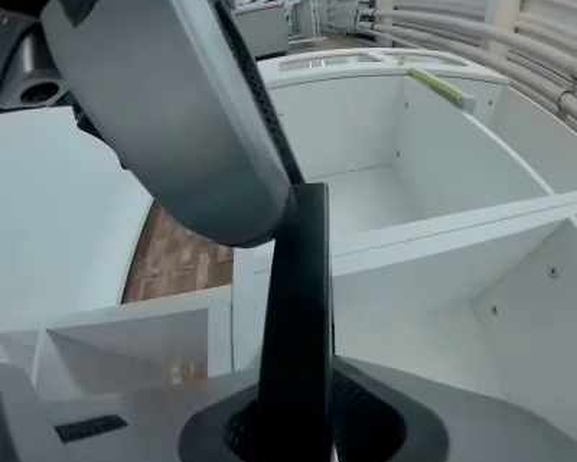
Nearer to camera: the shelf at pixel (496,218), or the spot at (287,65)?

The shelf at pixel (496,218).

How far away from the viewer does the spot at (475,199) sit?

25.4 cm.

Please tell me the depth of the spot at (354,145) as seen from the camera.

50.5 cm.

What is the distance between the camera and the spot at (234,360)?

11.5 cm.

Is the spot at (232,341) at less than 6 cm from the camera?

No.

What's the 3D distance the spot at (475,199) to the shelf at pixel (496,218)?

17.0 cm.

